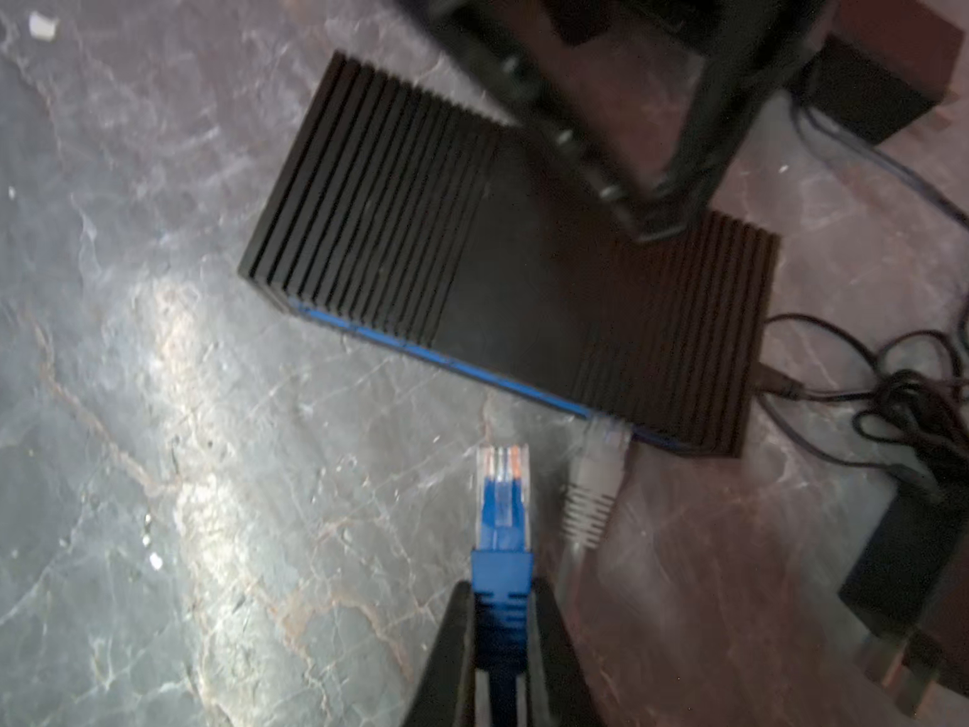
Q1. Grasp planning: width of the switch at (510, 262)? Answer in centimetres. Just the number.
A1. 5.8

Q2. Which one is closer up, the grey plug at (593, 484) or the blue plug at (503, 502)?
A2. blue plug

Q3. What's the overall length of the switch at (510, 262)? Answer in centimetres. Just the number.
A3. 14.0

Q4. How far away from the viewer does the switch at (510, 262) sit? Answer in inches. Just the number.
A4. 4.6

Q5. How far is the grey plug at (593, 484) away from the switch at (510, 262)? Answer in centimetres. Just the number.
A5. 6.3

